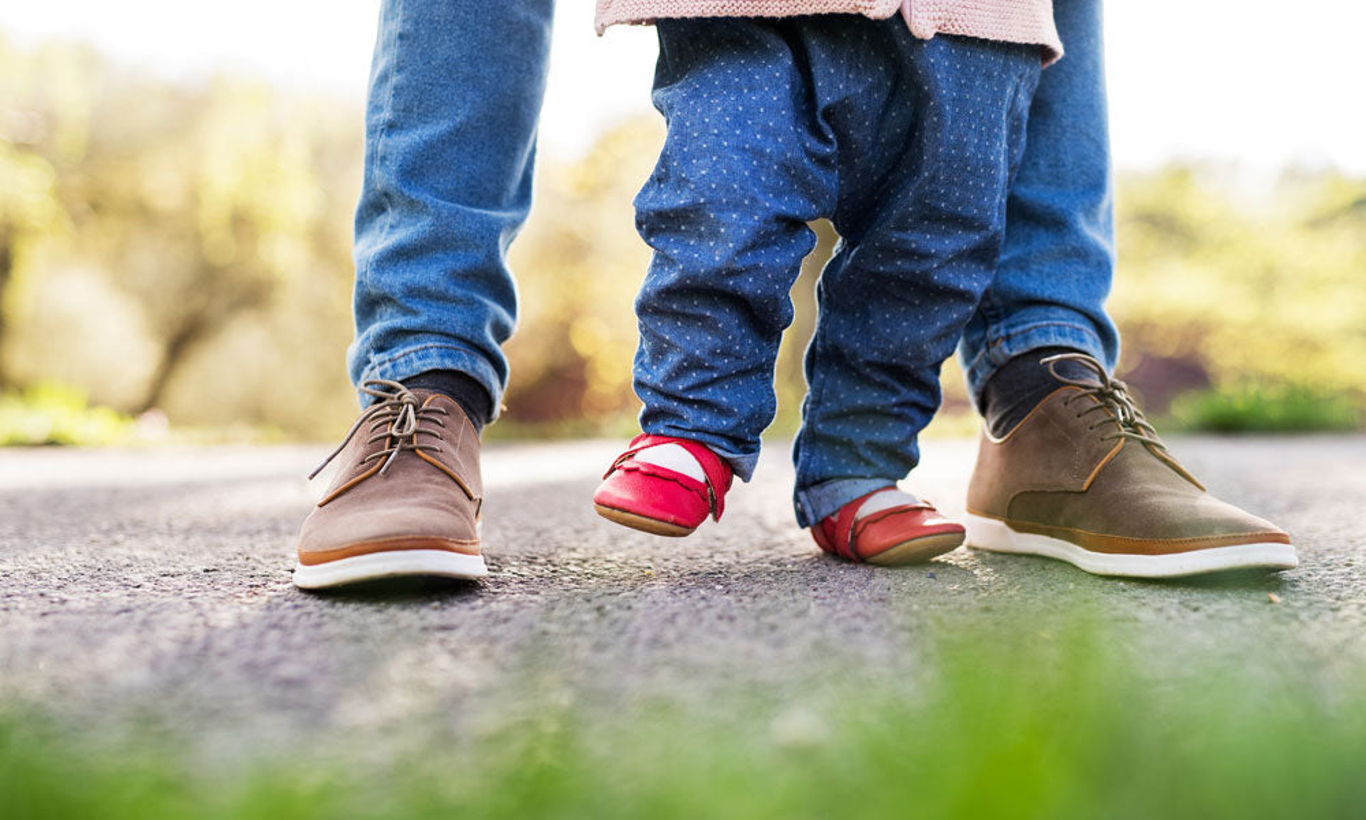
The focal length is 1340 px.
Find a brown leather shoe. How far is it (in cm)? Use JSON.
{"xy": [1107, 494], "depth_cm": 99.0}
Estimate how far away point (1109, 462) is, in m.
1.011
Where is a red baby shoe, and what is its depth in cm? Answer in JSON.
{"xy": [887, 530], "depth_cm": 100.4}
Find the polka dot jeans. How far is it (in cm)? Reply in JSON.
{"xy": [795, 171], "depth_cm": 98.2}
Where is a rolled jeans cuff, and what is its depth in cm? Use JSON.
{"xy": [436, 362], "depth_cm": 102.9}
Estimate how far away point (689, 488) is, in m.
0.960
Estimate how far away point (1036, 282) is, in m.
1.105
